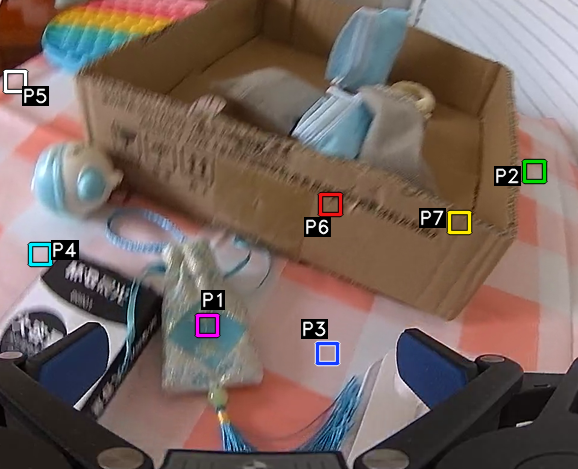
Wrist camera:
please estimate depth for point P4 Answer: I'd say 23.7 cm.
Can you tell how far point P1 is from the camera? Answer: Depth: 21.0 cm.
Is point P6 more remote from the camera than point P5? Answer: No.
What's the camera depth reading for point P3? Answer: Depth: 23.0 cm.
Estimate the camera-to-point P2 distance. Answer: Depth: 37.5 cm.
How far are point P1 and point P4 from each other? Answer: Looks like 11.6 cm.
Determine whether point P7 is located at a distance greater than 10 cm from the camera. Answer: Yes.
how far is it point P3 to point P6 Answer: That's roughly 7.8 cm.
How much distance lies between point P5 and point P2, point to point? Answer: Close to 49.6 cm.
